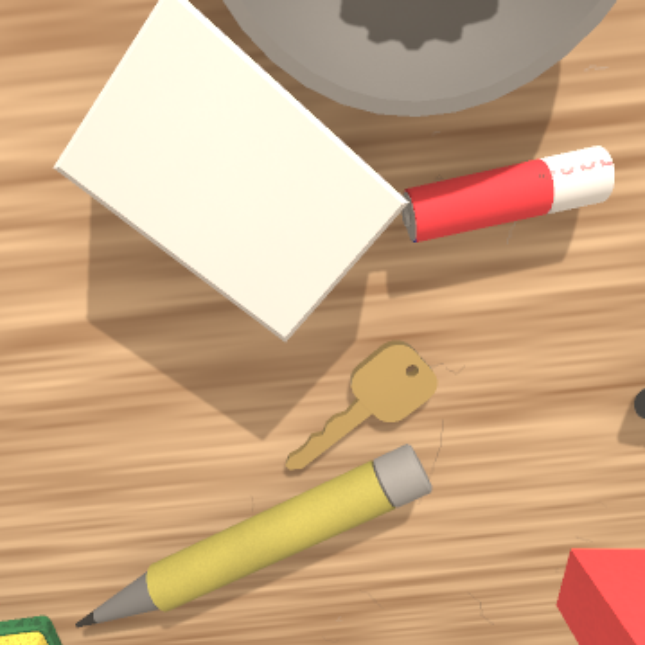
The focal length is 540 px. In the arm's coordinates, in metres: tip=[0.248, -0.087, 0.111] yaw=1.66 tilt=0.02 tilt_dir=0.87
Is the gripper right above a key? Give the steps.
Key: at (376, 396)
Where the gripper would land: (276, 357)
Error right in the picture ≈ 0.031 m
Error up in the picture ≈ -0.011 m
Picture right, in the arm's axes = (cos(yaw), sin(yaw)) = (cos(1.66), sin(1.66)) = (-0.089, 0.996)
Picture up, in the arm's axes = (-sin(yaw), cos(yaw)) = (-0.996, -0.089)
Move = error right · picture right + error up · picture up = 0.031 · (-0.089, 0.996) + (-0.011) · (-0.996, -0.089) = (0.008, 0.032) m
Target = tip + move = (0.248, -0.087) + (0.008, 0.032) = (0.256, -0.055) m
Distance to move = √(0.008² + 0.032²) = 0.033 m
Lined up (within 0.02 m)? 0.033 ≥ 0.02, so no
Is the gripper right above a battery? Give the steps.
Battery: at (509, 194)
Where the gripper would land: (276, 357)
Error right in the picture ≈ 0.058 m
Error up in the picture ≈ 0.051 m
Picture right, in the arm's axes = (cos(yaw), sin(yaw)) = (cos(1.66), sin(1.66)) = (-0.089, 0.996)
Picture up, in the arm's axes = (-sin(yaw), cos(yaw)) = (-0.996, -0.089)
Move = error right · picture right + error up · picture up = 0.058 · (-0.089, 0.996) + 0.051 · (-0.996, -0.089) = (-0.056, 0.053) m
Target = tip + move = (0.248, -0.087) + (-0.056, 0.053) = (0.192, -0.034) m
Distance to move = √((-0.056)² + 0.053²) = 0.077 m
Lined up (within 0.02 m)? 0.077 ≥ 0.02, so no
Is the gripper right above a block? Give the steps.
Block: at (227, 171)
Where the gripper would land: (276, 357)
Error right in the picture ≈ -0.011 m
Error up in the picture ≈ 0.057 m
Picture right, in the arm's axes = (cos(yaw), sin(yaw)) = (cos(1.66), sin(1.66)) = (-0.089, 0.996)
Picture up, in the arm's axes = (-sin(yaw), cos(yaw)) = (-0.996, -0.089)
Move = error right · picture right + error up · picture up = -0.011 · (-0.089, 0.996) + 0.057 · (-0.996, -0.089) = (-0.056, -0.016) m
Target = tip + move = (0.248, -0.087) + (-0.056, -0.016) = (0.192, -0.103) m
Distance to move = √((-0.056)² + (-0.016)²) = 0.058 m
Lined up (within 0.02 m)? 0.058 ≥ 0.02, so no
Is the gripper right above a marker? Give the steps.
Marker: at (272, 536)
Where the gripper would land: (276, 357)
Error right in the picture ≈ -0.001 m
Error up in the picture ≈ -0.055 m
Picture right, in the arm's axes = (cos(yaw), sin(yaw)) = (cos(1.66), sin(1.66)) = (-0.089, 0.996)
Picture up, in the arm's axes = (-sin(yaw), cos(yaw)) = (-0.996, -0.089)
Move = error right · picture right + error up · picture up = -0.001 · (-0.089, 0.996) + (-0.055) · (-0.996, -0.089) = (0.055, 0.004) m
Target = tip + move = (0.248, -0.087) + (0.055, 0.004) = (0.303, -0.083) m
Distance to move = √(0.055² + 0.004²) = 0.055 m
Lined up (within 0.02 m)? 0.055 ≥ 0.02, so no
